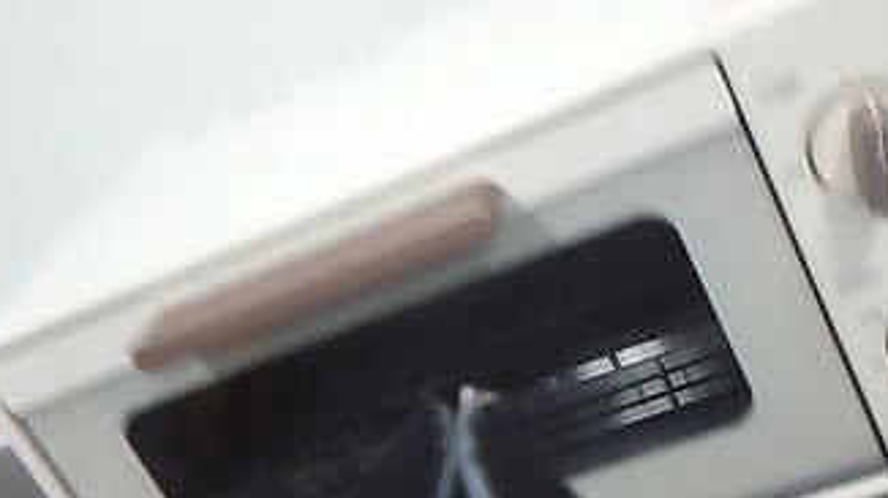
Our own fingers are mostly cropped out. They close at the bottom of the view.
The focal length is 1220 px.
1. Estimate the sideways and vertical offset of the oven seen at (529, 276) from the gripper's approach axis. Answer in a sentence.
Shift 0.020m right and 0.105m down.
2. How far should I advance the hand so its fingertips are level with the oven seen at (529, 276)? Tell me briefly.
0.274m from the fingertips.
